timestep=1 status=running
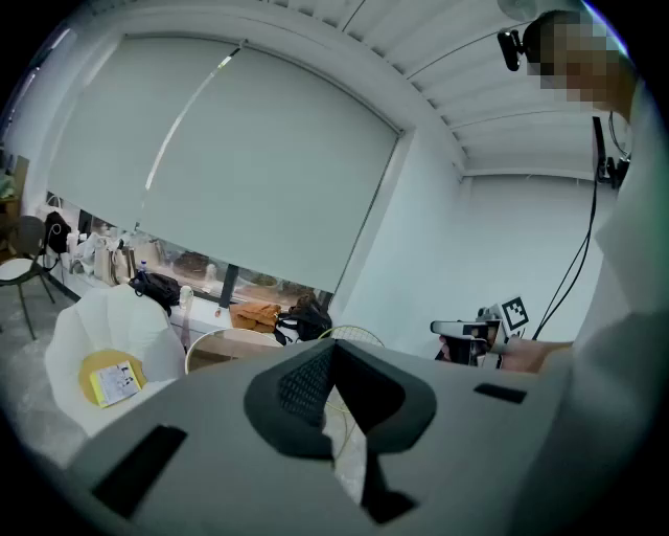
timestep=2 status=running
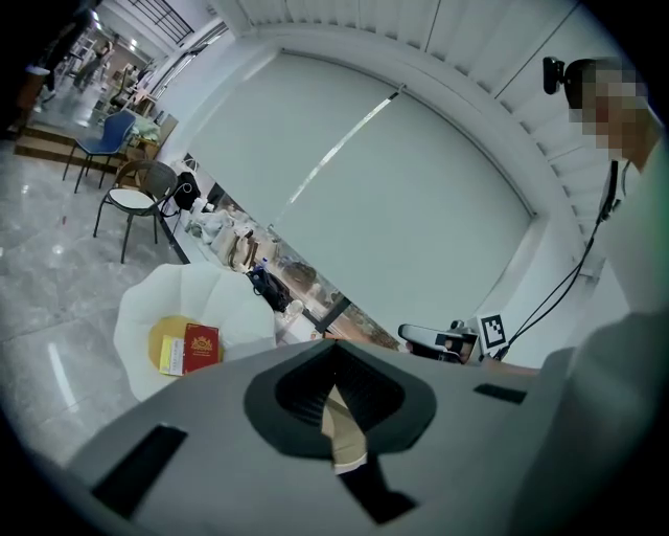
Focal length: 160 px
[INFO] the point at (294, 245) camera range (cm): 117
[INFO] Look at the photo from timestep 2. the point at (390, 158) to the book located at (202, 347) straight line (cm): 167
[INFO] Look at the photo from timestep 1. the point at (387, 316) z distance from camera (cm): 146
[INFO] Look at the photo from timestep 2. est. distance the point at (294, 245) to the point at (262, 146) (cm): 97
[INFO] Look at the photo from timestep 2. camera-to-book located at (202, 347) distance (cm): 59
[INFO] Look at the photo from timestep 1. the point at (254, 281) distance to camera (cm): 146
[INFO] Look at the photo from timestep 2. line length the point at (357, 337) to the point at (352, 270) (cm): 81
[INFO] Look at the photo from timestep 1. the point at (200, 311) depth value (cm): 92
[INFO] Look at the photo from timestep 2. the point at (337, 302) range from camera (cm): 125
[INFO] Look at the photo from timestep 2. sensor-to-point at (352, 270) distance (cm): 113
